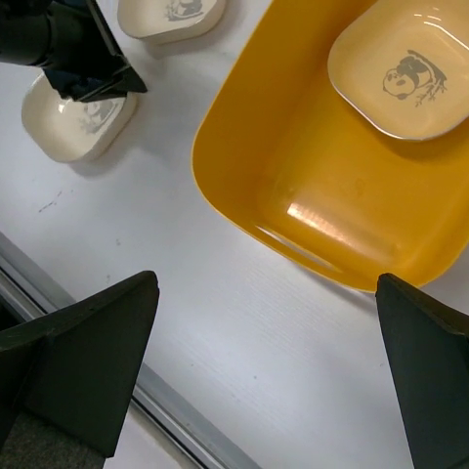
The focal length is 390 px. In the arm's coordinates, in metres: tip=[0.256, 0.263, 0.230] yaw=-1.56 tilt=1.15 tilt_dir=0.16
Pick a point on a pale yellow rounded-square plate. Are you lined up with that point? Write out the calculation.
Pale yellow rounded-square plate: at (415, 63)
Going straight down, the gripper lands at: (350, 310)
Offset right in the picture: about 0.075 m
Offset up in the picture: about 0.228 m
Picture right, in the arm's axes = (cos(yaw), sin(yaw)) = (cos(-1.56), sin(-1.56)) = (0.011, -1.000)
Picture up, in the arm's axes = (-sin(yaw), cos(yaw)) = (1.000, 0.011)
Move = offset right * picture right + offset up * picture up = 0.075 * (0.011, -1.000) + 0.228 * (1.000, 0.011) = (0.229, -0.072) m
Goal = tip + move = (0.256, 0.263) + (0.229, -0.072) = (0.485, 0.191) m
Distance to move = sqrt(0.229^2 + (-0.072)^2) = 0.240 m
Lined up (within 0.02 m)? 0.240 >= 0.02, so no
